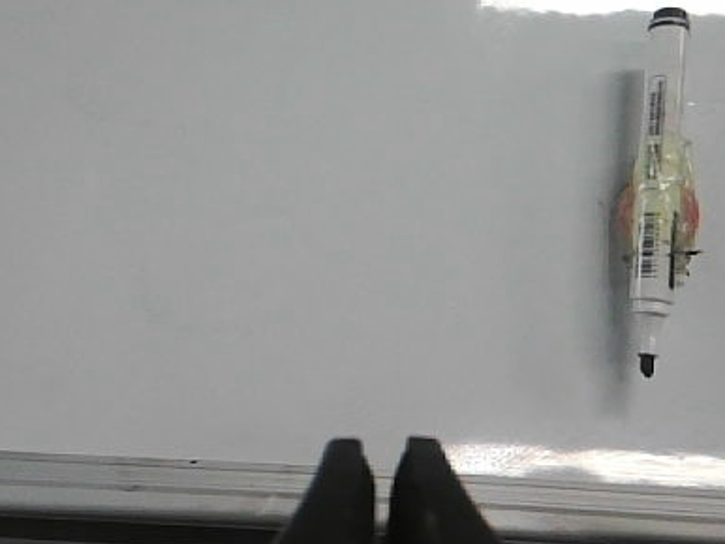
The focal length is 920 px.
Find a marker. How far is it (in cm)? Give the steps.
Position in the image: (662, 177)
Opposite edges: (663, 8), (663, 325)
Size in the image = 325 − 8 = 317 px
True size ≈ 11.7 cm
Depth = focal length × true size / size in the image = 920 × 11.7 / 317 = 34.0 cm
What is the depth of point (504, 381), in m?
0.33
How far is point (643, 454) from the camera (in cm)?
32.6
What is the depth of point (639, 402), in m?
0.33
